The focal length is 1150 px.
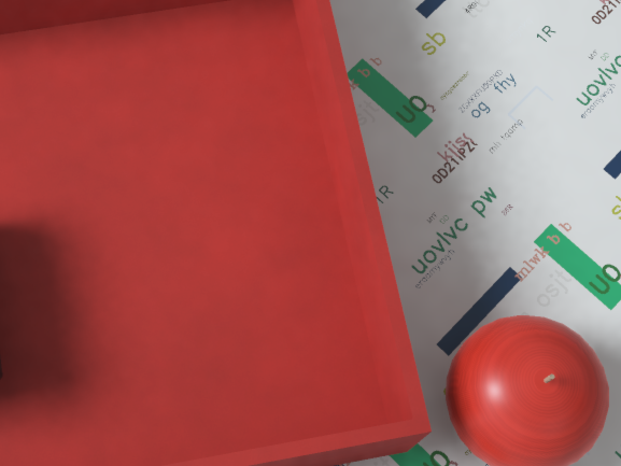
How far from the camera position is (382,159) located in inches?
27.44

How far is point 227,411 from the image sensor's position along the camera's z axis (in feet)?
2.095

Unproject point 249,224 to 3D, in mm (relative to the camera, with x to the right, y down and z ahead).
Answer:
(-36, -5, 674)

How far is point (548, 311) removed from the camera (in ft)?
2.217

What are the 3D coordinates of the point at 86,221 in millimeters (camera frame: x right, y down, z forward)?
(-130, -7, 666)

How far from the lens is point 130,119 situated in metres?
0.688

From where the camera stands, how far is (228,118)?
69.4 centimetres

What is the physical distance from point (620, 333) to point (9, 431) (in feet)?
1.150

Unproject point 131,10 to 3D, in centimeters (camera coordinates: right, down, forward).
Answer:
(-11.0, -13.7, 70.5)

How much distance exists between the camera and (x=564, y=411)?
1.905 feet

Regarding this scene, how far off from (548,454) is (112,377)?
0.237 m

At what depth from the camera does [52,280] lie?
0.653 m

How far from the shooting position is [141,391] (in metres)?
0.638

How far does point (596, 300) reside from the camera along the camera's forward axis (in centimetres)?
68.0

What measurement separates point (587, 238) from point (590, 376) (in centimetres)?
12.4
